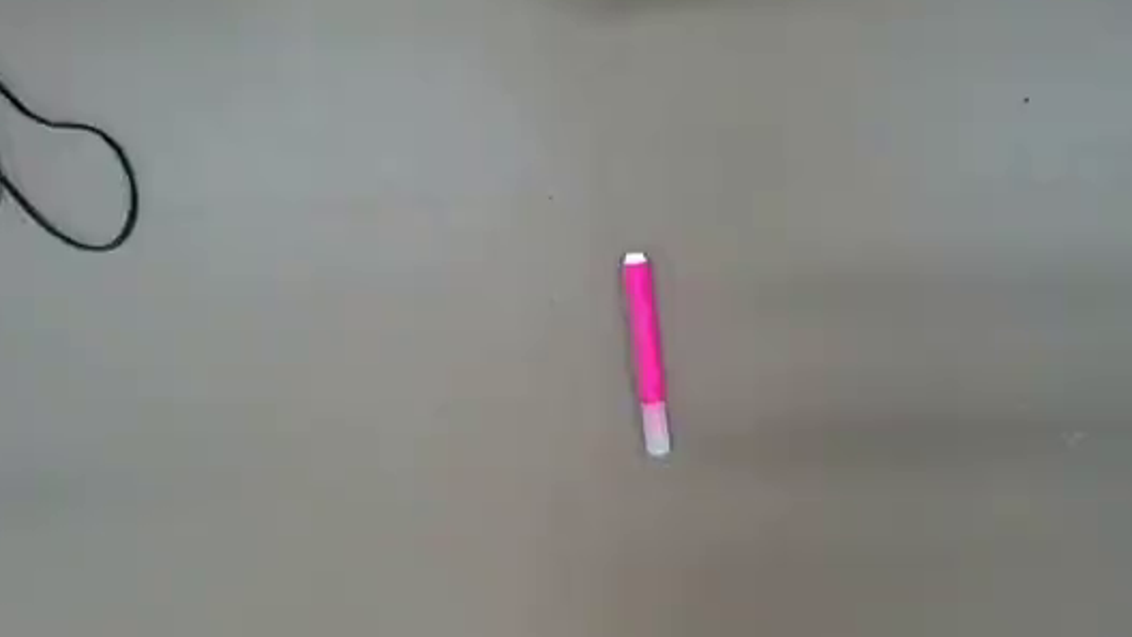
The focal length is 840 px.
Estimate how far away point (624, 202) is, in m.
0.525
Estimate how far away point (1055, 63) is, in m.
0.503
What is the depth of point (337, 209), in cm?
52.6
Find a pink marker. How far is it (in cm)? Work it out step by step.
Position in the image: (639, 282)
Edges: (636, 253), (658, 455)
Size in pixels = sqrt((658 - 636)^2 + (455 - 253)^2) = 203 px
Physical size: about 13.4 cm
Distance from the camera = focal length * physical size / size in pixels = 840 * 13.4 / 203 = 55.4 cm
